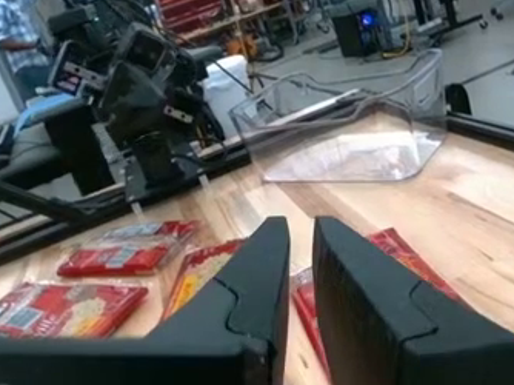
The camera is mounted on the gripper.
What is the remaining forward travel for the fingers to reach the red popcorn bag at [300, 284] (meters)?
0.263 m
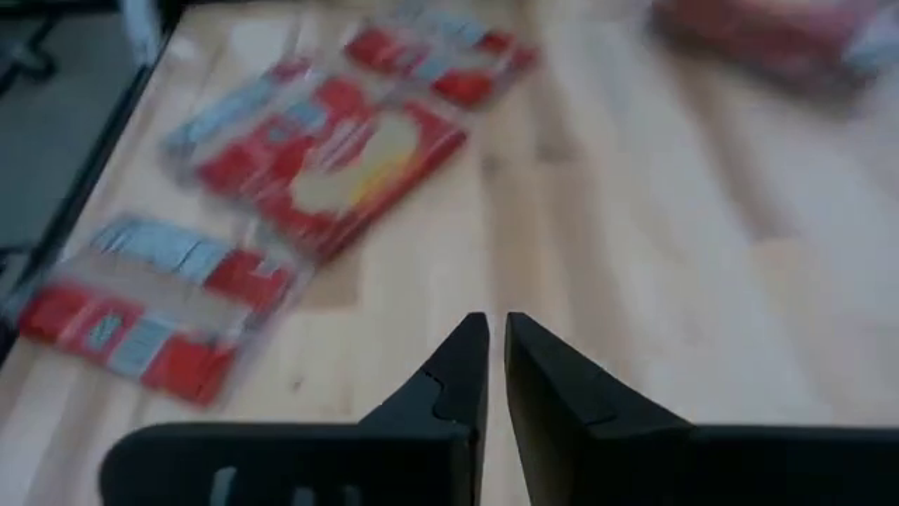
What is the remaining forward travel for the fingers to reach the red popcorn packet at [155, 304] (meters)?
0.177 m
